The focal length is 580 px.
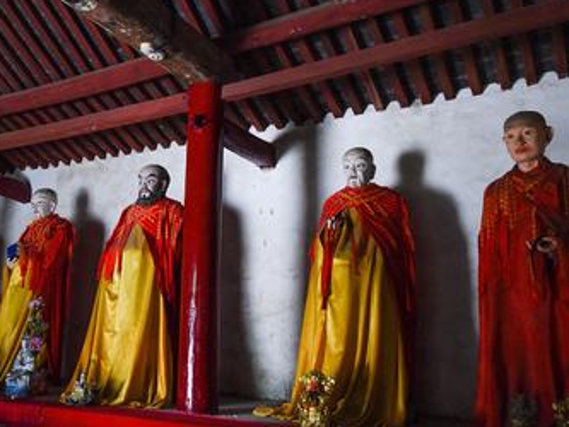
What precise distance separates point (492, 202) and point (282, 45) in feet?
6.92

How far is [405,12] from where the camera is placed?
4.46 meters

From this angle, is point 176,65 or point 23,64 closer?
point 176,65

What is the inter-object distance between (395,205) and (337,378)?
1.37 m

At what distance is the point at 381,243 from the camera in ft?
14.2

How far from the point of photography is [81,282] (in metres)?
6.50

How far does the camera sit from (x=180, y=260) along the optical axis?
16.5 ft

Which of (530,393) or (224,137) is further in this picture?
(224,137)

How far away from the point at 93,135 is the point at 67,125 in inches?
39.7

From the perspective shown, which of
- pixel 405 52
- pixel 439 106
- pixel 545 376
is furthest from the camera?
pixel 439 106

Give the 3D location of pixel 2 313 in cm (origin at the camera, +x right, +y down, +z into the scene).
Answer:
(-290, 103, 567)

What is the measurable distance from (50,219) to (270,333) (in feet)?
8.77

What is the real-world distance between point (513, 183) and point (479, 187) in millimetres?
1086

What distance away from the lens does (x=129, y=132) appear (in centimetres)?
624

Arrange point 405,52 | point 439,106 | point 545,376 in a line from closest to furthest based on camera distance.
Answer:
point 545,376 → point 405,52 → point 439,106

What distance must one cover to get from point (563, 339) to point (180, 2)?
3588mm

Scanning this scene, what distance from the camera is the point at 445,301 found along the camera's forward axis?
486 centimetres

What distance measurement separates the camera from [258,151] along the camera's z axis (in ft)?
17.8

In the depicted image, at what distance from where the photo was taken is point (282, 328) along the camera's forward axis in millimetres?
5413

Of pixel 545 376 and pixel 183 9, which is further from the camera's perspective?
pixel 183 9

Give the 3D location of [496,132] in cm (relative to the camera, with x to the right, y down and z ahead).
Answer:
(169, -67, 494)

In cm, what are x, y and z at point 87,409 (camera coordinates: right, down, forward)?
(-139, 137, 397)

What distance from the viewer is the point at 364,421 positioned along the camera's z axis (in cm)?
384
